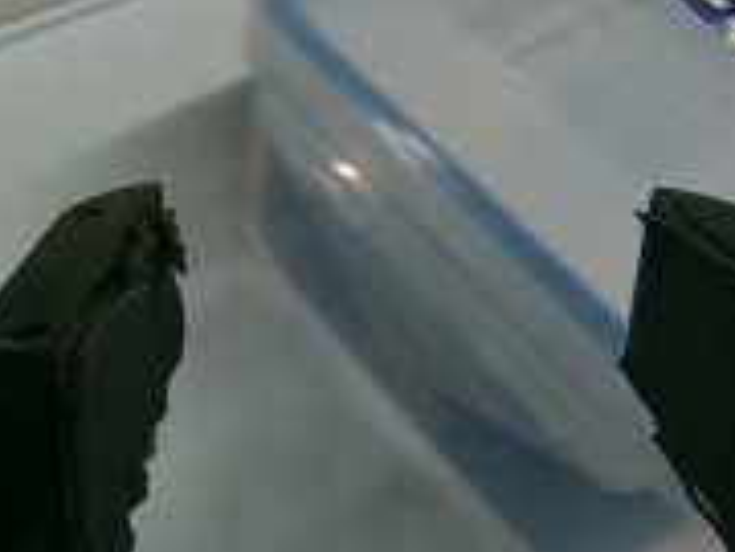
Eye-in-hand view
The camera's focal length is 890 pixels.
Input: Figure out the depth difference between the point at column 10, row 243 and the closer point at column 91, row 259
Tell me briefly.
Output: My estimate is 10.0 centimetres.
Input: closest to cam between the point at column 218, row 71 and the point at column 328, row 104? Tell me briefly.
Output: The point at column 328, row 104 is closest.
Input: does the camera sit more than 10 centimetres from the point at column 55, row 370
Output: no
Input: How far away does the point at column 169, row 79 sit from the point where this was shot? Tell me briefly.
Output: Approximately 21.8 centimetres.
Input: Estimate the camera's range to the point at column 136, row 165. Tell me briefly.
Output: It's 20.2 centimetres away.
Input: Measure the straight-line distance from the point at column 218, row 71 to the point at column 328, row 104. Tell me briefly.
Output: I get 9.5 centimetres.
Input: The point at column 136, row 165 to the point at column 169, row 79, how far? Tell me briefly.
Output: It comes to 2.9 centimetres.
